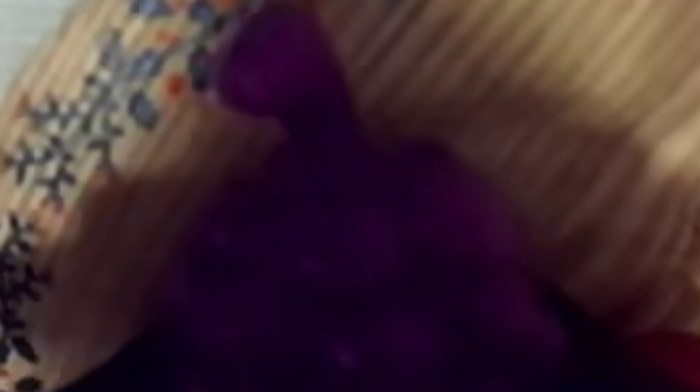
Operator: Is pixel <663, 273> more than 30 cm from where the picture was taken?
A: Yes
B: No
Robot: B: No
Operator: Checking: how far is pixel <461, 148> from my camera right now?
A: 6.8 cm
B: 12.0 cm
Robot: B: 12.0 cm
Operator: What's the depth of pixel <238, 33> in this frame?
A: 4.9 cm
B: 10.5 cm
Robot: B: 10.5 cm
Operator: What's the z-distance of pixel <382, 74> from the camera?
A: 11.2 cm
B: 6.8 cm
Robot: A: 11.2 cm
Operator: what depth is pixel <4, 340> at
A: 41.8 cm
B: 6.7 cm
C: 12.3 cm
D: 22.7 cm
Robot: C: 12.3 cm
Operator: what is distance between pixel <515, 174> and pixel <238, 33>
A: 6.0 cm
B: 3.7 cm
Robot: A: 6.0 cm
